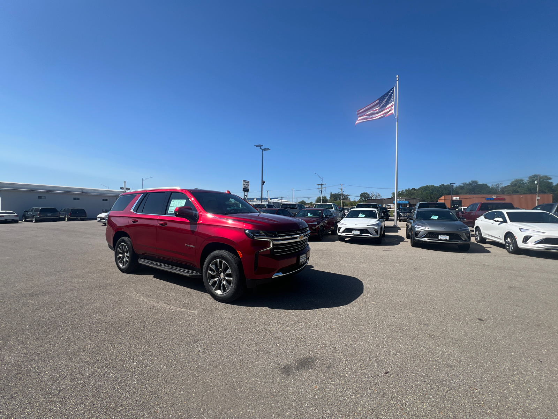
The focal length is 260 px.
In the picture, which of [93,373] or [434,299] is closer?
[93,373]

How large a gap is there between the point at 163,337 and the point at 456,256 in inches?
341

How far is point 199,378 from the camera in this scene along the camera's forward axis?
2.41 metres

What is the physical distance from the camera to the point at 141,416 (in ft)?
6.45

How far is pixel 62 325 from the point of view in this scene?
3430 millimetres

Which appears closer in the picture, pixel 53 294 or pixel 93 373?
pixel 93 373

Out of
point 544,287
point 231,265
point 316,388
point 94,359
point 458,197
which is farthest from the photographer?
point 458,197

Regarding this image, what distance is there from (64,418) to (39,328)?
204cm

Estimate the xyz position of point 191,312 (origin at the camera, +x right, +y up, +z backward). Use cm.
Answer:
(-133, -156, -388)

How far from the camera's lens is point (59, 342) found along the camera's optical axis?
9.87 ft

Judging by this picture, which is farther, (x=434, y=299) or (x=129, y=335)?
(x=434, y=299)

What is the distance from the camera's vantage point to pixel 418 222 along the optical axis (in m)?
10.1

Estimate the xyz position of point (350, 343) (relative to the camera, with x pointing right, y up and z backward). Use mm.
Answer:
(837, -1570, -3002)

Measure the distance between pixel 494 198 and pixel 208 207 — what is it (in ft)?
190

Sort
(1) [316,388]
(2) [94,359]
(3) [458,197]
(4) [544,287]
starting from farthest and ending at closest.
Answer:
(3) [458,197] > (4) [544,287] > (2) [94,359] > (1) [316,388]

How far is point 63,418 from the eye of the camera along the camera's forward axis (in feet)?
6.37

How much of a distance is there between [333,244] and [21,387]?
32.2 feet

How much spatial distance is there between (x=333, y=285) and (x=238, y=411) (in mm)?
3420

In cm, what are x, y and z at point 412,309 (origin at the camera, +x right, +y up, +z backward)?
(208, -155, -397)

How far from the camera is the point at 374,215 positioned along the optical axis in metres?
11.8

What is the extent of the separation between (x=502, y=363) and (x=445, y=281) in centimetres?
304

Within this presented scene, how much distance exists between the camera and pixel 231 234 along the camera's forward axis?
4.18 meters

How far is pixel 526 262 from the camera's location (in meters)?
7.39
